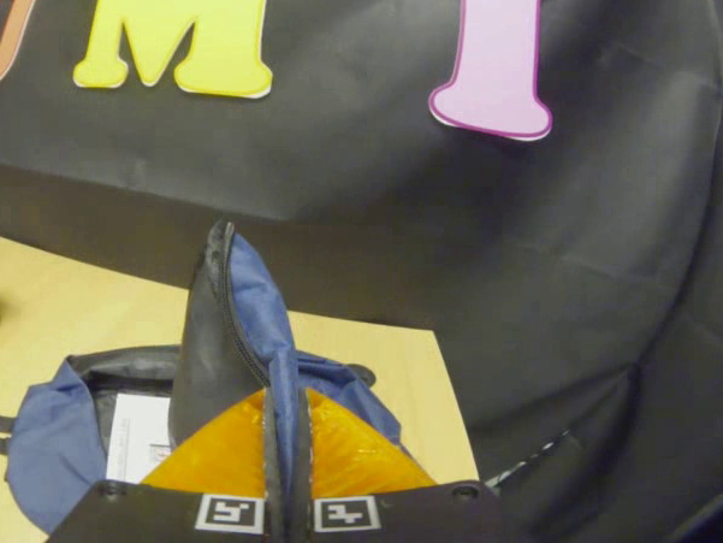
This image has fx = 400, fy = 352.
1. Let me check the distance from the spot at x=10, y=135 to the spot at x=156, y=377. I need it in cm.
Approx. 61.5 centimetres
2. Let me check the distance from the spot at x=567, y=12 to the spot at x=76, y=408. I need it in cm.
Approx. 78.8 centimetres
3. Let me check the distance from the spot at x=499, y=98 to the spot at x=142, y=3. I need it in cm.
Approx. 54.1 centimetres
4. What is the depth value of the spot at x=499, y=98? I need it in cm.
Approx. 42.1 centimetres
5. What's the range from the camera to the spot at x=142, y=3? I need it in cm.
Approx. 39.9 centimetres
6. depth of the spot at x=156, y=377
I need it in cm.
Approx. 37.3 centimetres
